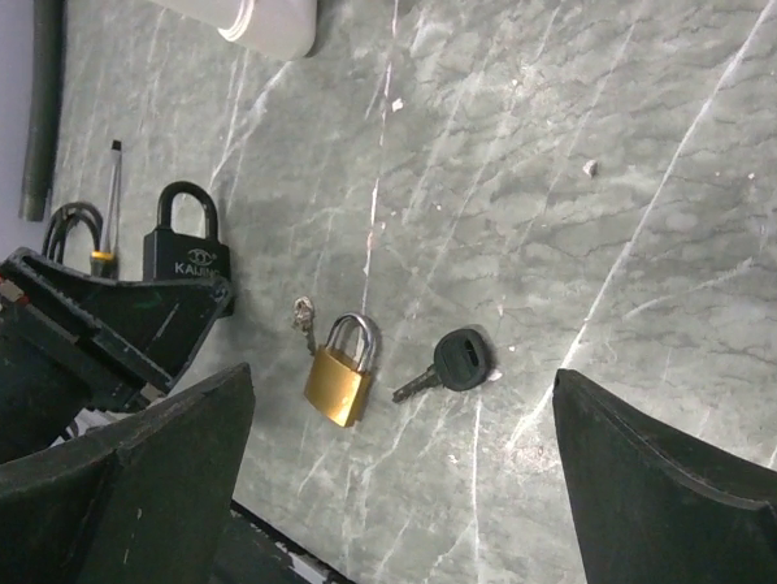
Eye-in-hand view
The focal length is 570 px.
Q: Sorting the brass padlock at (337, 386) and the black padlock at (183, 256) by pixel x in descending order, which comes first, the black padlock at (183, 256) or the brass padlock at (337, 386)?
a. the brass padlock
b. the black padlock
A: a
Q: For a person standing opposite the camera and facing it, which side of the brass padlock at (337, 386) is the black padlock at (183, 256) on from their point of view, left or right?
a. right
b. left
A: a
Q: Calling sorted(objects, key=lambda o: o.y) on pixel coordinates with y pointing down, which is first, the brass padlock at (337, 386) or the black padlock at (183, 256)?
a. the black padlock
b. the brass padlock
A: a
